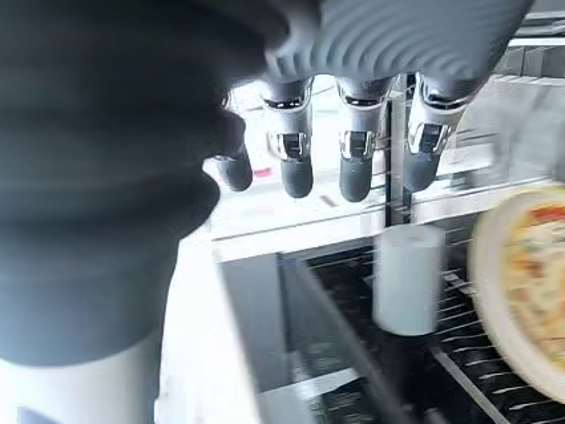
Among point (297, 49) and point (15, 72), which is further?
point (297, 49)

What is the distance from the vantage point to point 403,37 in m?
0.077

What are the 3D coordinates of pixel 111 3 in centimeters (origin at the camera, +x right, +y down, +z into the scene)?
(-1.7, -2.1, 4.6)

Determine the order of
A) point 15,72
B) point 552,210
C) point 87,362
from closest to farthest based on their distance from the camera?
1. point 15,72
2. point 87,362
3. point 552,210

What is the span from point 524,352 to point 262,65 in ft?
1.420

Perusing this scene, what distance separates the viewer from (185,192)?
0.208 feet

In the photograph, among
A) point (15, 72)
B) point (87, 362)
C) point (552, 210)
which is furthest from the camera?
point (552, 210)

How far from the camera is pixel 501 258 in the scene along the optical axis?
1.376 ft

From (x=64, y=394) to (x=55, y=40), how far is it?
0.052 m

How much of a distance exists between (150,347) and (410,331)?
452mm

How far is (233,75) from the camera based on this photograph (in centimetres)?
6.2

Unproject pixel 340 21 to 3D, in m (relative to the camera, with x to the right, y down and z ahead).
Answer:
(0.010, -0.031, 0.073)

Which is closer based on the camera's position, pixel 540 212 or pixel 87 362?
pixel 87 362

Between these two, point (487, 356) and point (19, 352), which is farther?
point (487, 356)

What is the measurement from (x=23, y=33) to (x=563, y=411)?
45.9cm

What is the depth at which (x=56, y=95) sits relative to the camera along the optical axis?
0.151 ft

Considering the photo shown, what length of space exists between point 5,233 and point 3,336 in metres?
0.018

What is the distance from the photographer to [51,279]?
2.21 inches

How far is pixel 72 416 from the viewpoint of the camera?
6.9 cm

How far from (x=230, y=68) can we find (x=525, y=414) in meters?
0.425

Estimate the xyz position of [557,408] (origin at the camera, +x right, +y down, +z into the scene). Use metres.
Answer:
(0.251, 0.179, 0.353)

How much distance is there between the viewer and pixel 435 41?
3.07 inches

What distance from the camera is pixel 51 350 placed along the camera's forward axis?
2.45 inches
